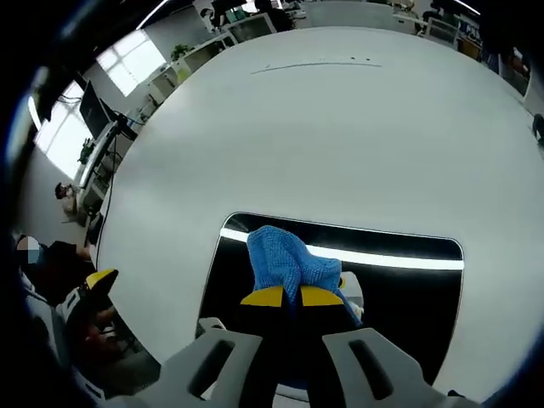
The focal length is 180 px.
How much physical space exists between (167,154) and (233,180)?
0.657ft

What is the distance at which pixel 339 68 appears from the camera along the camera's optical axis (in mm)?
264

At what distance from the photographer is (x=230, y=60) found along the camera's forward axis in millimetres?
495

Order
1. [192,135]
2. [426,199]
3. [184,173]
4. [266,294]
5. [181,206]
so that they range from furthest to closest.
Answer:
[192,135] > [184,173] > [181,206] > [426,199] > [266,294]

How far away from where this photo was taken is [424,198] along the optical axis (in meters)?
0.130

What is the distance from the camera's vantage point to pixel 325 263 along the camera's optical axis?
0.360ft

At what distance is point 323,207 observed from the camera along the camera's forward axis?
0.156 meters

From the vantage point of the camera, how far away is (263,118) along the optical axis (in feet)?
0.786

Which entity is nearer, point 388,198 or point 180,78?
point 388,198

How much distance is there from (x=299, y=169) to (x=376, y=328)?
0.165 metres

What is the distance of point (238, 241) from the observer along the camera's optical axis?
0.532 ft

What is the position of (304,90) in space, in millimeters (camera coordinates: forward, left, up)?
(249, -40, 193)

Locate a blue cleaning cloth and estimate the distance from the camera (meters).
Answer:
[285, 259], 0.110 meters

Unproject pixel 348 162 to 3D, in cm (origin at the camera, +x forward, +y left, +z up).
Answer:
(16.9, -7.0, 4.5)

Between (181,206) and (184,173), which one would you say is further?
(184,173)

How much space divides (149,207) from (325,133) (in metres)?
0.290

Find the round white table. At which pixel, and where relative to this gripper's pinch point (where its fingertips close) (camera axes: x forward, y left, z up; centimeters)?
(340, 127), offset (6.4, -6.1, 15.1)

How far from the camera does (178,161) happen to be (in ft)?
0.858

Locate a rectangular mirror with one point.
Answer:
(399, 288)

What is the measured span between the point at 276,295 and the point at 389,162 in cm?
16.2
